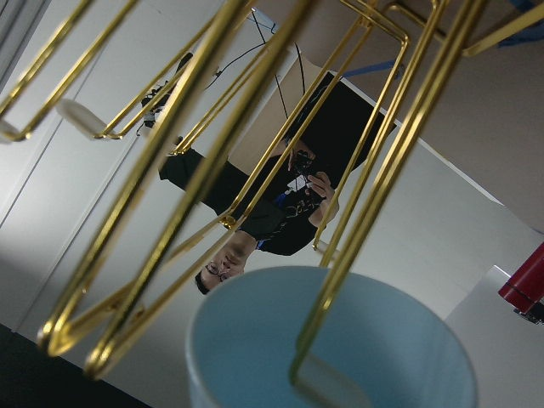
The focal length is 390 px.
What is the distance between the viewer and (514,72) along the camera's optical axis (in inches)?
9.13

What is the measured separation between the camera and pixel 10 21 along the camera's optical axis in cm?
51.2

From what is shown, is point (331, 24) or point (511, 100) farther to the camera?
point (331, 24)

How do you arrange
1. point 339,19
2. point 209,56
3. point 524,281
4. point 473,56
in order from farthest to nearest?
1. point 524,281
2. point 339,19
3. point 473,56
4. point 209,56

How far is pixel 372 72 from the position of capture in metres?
0.440

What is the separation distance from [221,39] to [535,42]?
163 millimetres

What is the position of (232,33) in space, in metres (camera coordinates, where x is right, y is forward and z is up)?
(-0.013, 0.126, 0.055)

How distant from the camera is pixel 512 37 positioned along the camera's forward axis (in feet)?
0.663

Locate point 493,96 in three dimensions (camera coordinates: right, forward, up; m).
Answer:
(0.159, 0.283, 0.079)

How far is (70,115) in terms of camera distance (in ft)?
0.568

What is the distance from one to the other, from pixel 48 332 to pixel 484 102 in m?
0.320

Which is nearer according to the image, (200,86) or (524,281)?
(200,86)

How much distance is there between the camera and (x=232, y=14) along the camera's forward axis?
124 mm

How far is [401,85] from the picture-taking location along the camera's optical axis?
0.170m

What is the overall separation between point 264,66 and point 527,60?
0.520ft

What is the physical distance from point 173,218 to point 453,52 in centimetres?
10.4

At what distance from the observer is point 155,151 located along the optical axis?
0.122 meters

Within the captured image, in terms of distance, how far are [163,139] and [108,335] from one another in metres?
0.066

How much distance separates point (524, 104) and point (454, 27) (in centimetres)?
18.5

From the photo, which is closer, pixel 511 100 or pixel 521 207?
pixel 511 100

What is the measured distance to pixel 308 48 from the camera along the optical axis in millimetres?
525

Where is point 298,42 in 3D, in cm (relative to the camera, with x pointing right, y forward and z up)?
(3.6, 53.2, 22.1)

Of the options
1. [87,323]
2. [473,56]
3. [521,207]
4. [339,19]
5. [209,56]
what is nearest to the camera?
[209,56]
